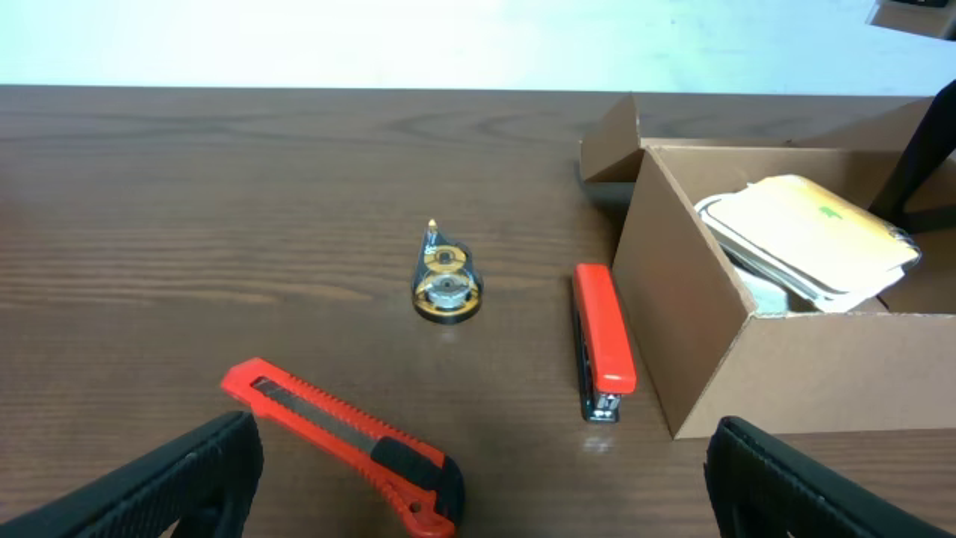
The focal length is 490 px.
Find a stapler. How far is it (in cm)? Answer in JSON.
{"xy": [605, 359], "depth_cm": 24.0}
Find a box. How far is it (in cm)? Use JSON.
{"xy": [808, 372], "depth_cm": 21.8}
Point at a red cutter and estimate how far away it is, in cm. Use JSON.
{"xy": [413, 472], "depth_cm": 22.3}
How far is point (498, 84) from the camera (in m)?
0.582
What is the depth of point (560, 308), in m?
0.321
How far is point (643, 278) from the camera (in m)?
0.295
